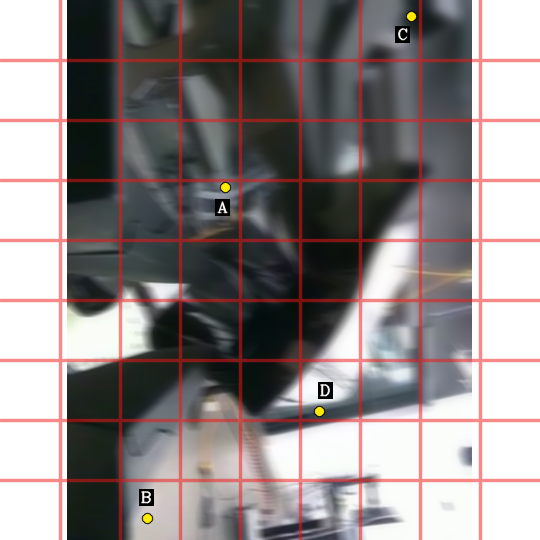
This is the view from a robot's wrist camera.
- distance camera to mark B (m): 2.02
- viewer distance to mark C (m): 0.19
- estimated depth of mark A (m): 1.20
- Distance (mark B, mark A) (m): 1.94
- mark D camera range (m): 5.07
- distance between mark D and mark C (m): 5.35
